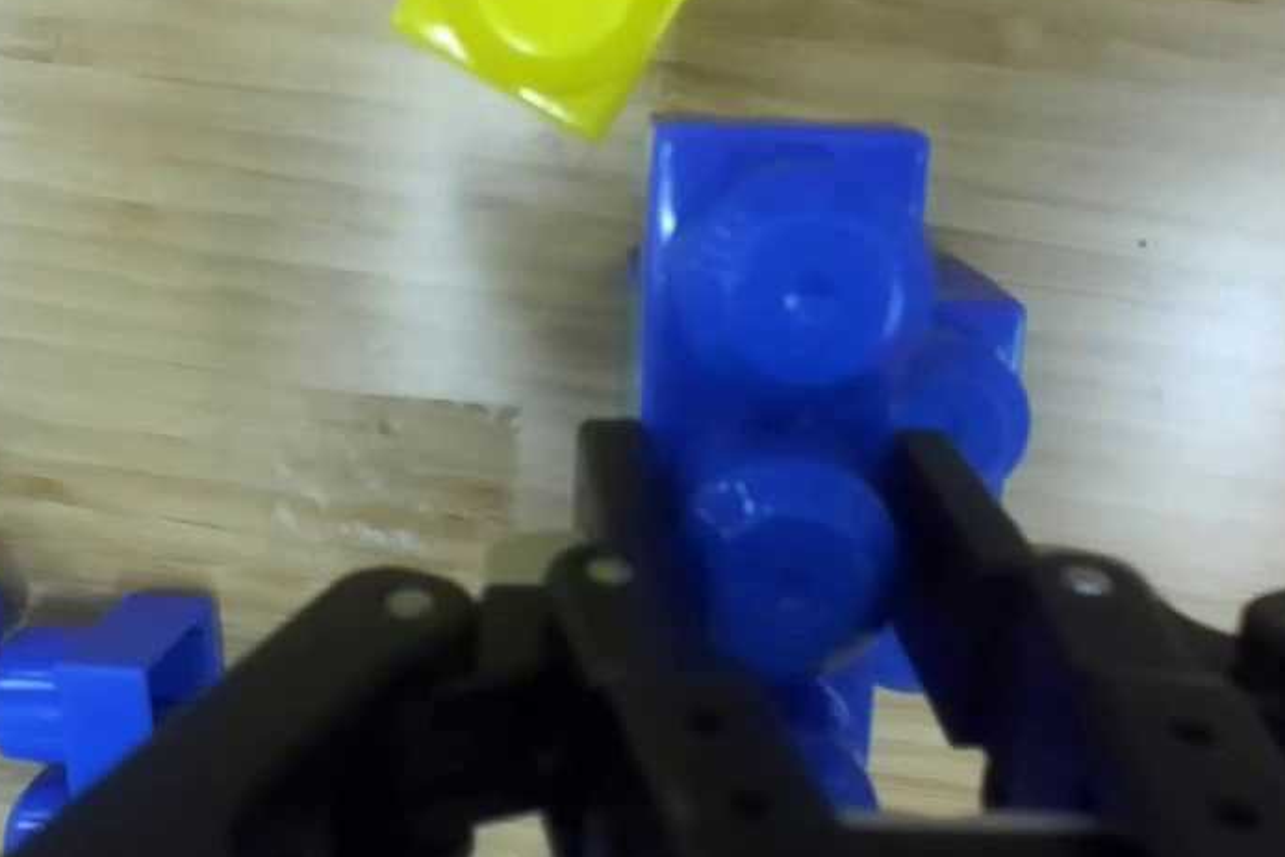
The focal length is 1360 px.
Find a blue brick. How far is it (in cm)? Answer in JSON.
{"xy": [822, 338], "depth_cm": 14.6}
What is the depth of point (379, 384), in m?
0.268
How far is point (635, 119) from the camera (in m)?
0.251
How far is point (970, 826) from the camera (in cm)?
9.6
